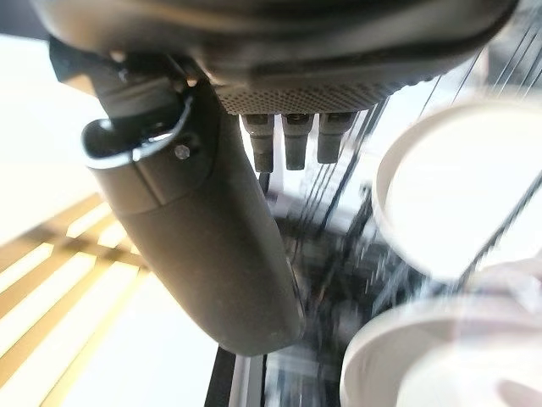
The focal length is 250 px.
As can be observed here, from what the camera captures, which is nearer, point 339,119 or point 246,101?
point 246,101

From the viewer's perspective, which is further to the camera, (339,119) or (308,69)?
(339,119)

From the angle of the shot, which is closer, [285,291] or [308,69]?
[308,69]

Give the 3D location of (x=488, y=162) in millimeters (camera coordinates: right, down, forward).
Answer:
(259, -60, 306)

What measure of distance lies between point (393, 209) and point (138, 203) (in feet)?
1.127

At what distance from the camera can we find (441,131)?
325mm

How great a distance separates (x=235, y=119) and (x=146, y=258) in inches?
1.55

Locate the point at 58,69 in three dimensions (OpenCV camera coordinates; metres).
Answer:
(-0.038, -0.026, 0.046)

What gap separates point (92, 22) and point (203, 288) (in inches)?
2.31

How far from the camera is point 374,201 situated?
1.089 feet

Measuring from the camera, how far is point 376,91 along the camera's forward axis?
6.4cm

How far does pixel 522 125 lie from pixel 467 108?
5.8cm

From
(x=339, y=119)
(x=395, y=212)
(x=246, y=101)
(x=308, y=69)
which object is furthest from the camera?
(x=395, y=212)

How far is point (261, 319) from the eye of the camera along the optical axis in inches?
3.24

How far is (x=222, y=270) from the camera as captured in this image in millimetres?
67

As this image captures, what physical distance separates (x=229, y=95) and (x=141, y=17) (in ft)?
0.095

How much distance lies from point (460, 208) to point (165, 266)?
0.368m

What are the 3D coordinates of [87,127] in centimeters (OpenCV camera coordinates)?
(-3.5, -1.6, 5.0)

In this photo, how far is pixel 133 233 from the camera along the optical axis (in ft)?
0.193

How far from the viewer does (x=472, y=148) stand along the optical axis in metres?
0.313

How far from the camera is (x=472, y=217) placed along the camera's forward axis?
0.315m

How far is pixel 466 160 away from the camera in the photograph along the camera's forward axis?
31.6 centimetres

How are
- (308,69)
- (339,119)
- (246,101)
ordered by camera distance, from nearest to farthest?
(308,69) → (246,101) → (339,119)
